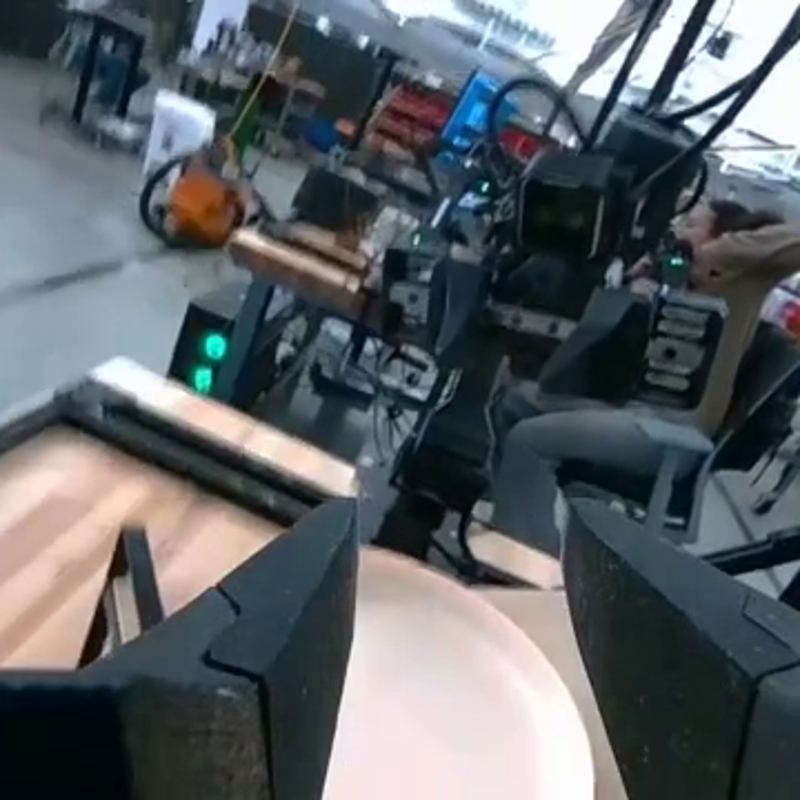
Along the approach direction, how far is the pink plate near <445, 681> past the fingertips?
19.1 centimetres.

